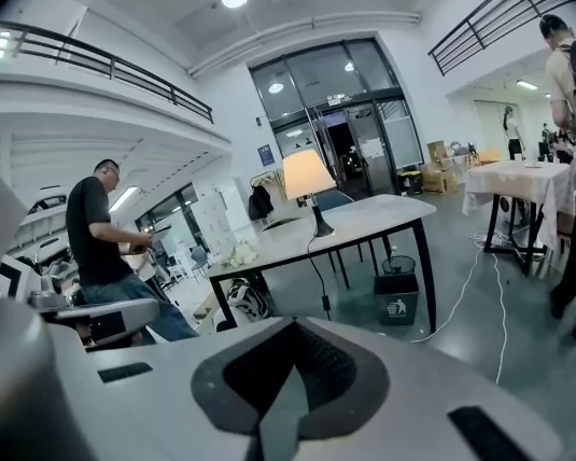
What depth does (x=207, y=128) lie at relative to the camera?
2.658 metres

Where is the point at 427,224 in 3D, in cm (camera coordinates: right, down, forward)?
(193.7, -10.1, 183.1)

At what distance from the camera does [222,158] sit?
3.703 metres

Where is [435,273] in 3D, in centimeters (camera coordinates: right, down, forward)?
(124.5, 34.9, 105.5)

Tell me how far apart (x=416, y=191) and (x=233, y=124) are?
4648 mm

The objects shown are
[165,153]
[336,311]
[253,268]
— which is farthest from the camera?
[165,153]

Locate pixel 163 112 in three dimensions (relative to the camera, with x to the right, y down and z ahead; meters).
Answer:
(-1.673, -1.590, 1.609)

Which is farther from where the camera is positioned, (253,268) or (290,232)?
(290,232)

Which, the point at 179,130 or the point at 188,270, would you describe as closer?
the point at 179,130

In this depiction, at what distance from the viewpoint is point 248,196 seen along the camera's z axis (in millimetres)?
3809

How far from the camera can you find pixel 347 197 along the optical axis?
1.591 meters

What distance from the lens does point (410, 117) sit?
118.05 inches

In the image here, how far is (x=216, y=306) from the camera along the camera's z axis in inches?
80.71

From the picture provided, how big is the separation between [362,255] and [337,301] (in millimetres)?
749

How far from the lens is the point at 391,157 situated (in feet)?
10.856

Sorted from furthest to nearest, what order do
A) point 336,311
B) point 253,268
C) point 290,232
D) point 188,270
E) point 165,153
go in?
point 188,270, point 165,153, point 336,311, point 290,232, point 253,268

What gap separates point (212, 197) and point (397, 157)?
178.97 inches

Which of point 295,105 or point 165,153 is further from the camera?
point 295,105

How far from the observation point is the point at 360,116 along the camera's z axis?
324.2cm

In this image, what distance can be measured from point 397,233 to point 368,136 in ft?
8.775

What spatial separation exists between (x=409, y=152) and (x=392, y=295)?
13.695 feet

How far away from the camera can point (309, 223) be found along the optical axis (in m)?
1.015

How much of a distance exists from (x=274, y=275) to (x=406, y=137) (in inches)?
172.04
